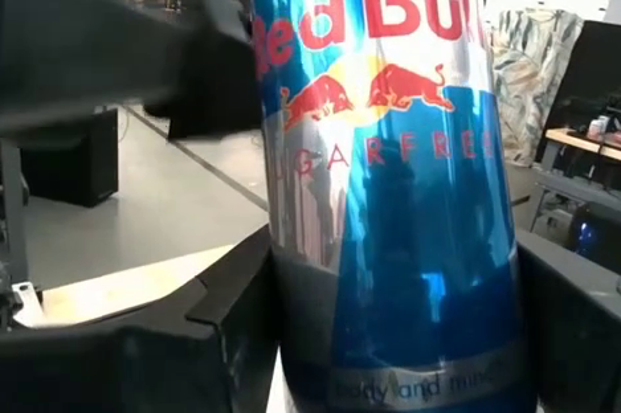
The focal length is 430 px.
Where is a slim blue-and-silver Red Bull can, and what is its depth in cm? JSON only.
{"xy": [392, 234], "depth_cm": 7.5}
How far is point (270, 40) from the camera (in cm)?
8.5
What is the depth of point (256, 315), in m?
0.072
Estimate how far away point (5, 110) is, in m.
0.091
